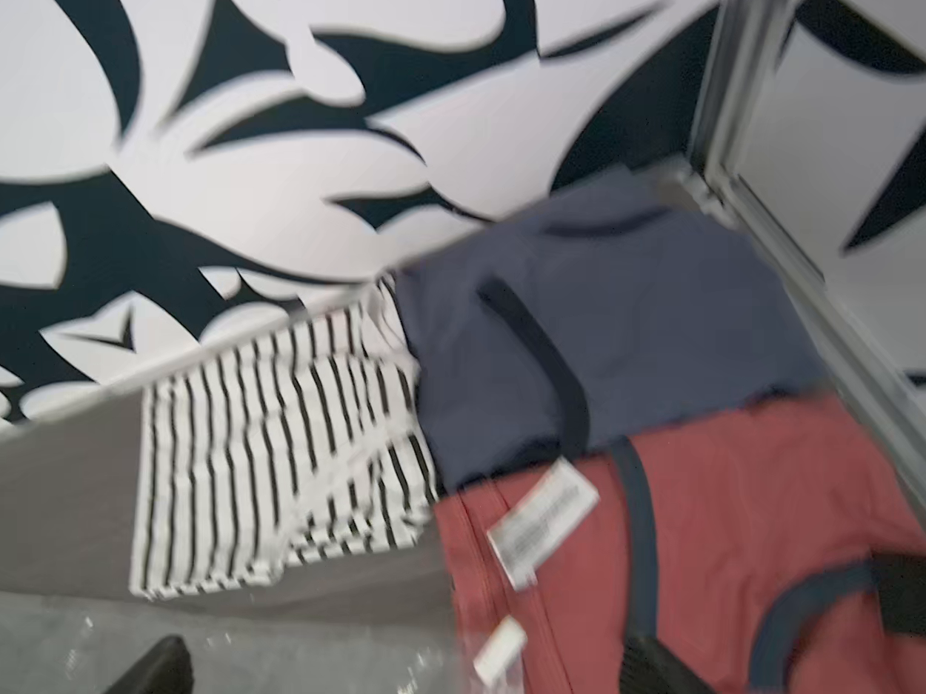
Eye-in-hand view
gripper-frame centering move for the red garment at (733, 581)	right by 171 millimetres and down by 134 millimetres
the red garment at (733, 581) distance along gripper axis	140 millimetres
